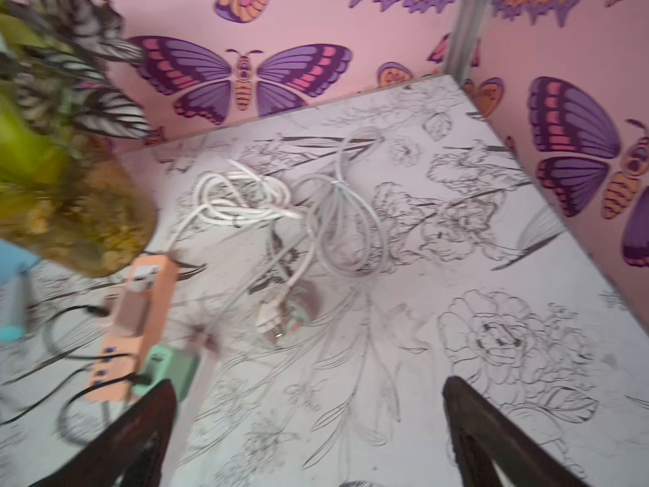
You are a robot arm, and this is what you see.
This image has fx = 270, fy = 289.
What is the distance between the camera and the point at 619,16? ~28.5cm.
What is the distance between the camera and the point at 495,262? ~33.7cm.
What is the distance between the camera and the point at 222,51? ~44.5cm.
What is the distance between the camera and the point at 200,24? ~41.1cm.
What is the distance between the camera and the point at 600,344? ~28.8cm.
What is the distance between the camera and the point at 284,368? ~30.0cm.
